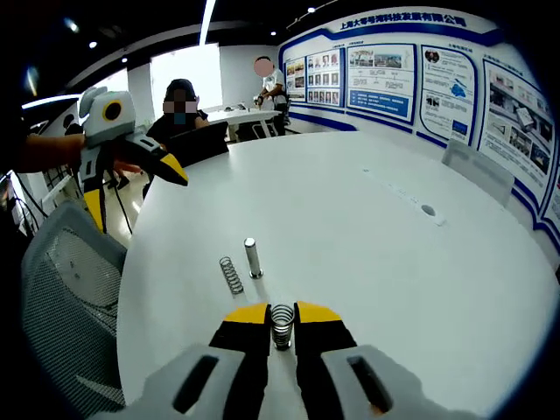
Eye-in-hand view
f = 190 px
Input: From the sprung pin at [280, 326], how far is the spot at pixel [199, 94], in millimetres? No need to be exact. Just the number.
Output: 4798
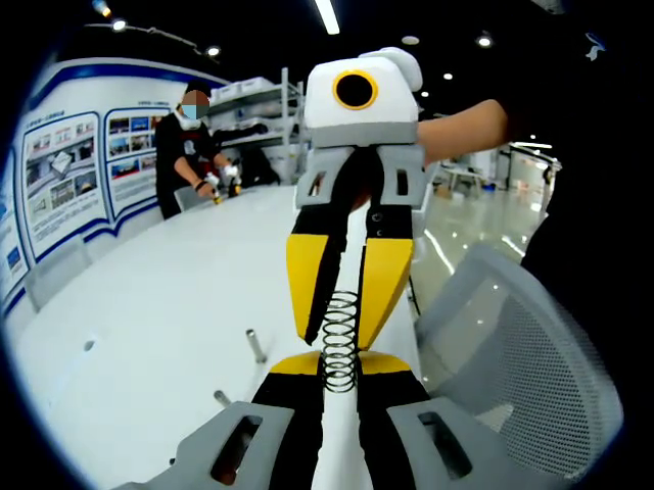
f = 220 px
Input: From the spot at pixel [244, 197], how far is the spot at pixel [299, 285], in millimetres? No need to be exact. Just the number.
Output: 1388
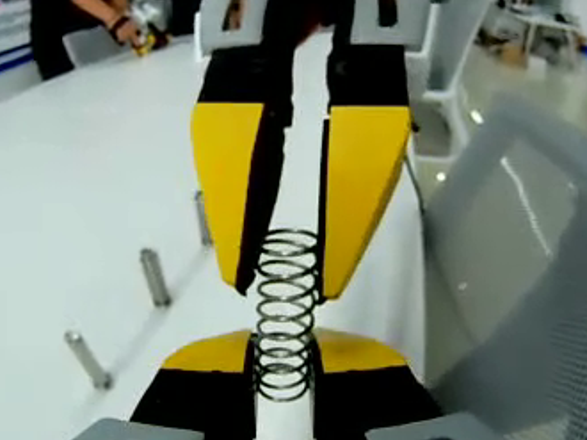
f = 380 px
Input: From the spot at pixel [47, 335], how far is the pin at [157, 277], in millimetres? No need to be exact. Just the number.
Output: 119
